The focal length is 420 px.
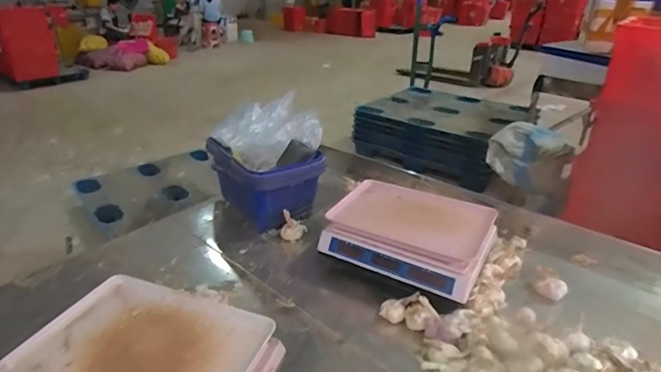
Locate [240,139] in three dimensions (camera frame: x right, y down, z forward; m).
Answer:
(-0.274, -0.142, 1.268)

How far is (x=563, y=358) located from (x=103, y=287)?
2.564ft

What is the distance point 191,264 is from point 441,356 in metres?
0.600

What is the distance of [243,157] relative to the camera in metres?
1.127

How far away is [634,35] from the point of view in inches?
69.74

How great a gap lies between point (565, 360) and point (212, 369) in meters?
0.547

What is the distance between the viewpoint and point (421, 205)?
1.045 m

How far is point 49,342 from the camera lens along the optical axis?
0.623 meters

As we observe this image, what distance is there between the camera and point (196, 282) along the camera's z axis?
0.950 meters

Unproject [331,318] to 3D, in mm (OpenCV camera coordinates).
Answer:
(0, 269, 870)

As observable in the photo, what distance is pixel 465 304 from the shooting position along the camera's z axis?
2.823 feet

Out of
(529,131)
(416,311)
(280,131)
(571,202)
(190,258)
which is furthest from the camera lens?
(529,131)

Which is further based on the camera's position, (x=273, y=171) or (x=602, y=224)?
(x=602, y=224)

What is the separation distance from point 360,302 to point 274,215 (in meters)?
0.349

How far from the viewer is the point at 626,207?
189.5 centimetres

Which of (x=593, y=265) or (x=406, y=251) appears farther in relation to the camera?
(x=593, y=265)

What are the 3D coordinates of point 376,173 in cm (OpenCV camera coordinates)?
(15.3, -4.2, 143.7)

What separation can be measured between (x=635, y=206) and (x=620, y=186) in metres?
0.101

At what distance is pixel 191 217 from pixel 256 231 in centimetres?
20.2

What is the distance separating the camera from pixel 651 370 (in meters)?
0.725

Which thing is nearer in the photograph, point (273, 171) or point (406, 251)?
point (406, 251)

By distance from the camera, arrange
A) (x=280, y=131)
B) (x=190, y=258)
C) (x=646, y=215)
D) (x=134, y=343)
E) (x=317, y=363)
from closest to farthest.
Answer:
(x=134, y=343)
(x=317, y=363)
(x=190, y=258)
(x=280, y=131)
(x=646, y=215)

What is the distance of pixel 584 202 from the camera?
2.068 meters
